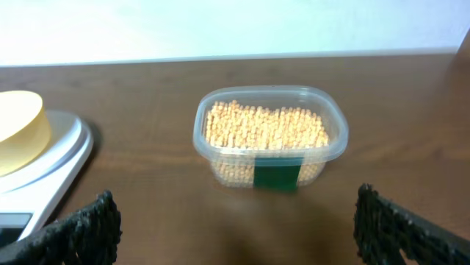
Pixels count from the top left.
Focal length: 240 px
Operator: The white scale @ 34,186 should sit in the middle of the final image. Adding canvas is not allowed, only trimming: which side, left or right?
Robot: right
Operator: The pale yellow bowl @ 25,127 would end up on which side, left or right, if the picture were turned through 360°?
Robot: left
